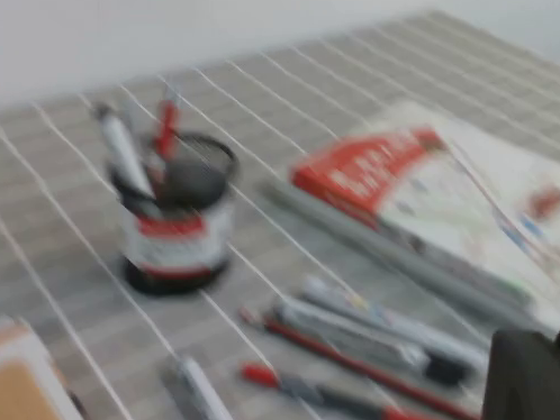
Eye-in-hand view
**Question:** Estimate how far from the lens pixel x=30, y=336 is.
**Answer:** 43.6 cm

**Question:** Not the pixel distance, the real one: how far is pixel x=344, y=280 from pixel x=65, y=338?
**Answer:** 20.7 cm

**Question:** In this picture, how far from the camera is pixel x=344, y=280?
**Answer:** 52.4 cm

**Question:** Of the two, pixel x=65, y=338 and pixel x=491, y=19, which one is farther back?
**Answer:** Pixel x=491, y=19

